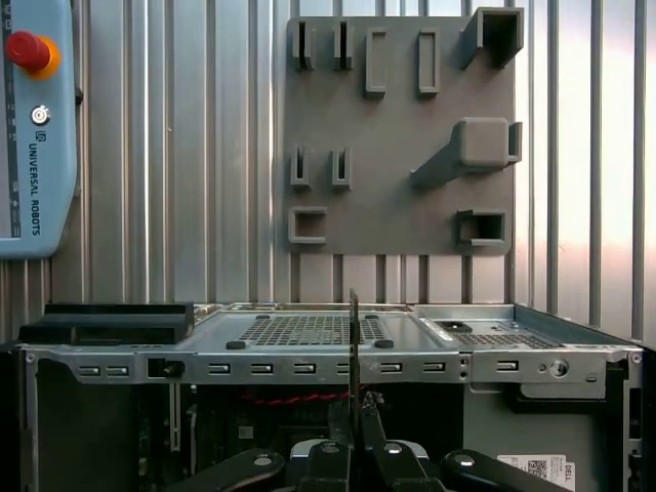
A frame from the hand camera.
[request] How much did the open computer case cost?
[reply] The photo doesn't show what the computer case cost, so I can't tell.
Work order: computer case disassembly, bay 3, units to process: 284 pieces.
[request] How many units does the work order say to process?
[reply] 284 pieces
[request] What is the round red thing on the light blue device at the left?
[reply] It is an emergency stop button.
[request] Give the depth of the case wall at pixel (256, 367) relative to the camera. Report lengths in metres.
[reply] 0.208
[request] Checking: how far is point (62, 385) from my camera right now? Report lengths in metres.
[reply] 0.250
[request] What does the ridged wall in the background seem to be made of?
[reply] It seems to be made of corrugated metal.
